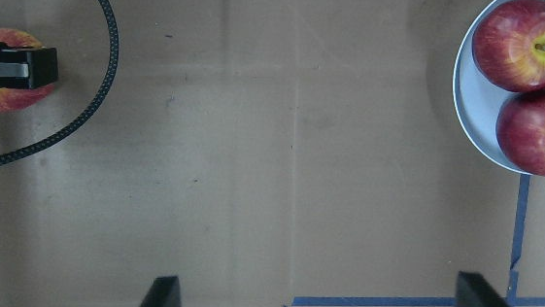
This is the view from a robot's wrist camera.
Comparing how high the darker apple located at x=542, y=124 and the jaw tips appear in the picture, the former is higher.
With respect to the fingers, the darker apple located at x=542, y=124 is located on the right.
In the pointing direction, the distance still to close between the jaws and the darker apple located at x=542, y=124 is 22 cm.
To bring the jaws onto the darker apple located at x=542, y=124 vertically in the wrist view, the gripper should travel 3 cm up.
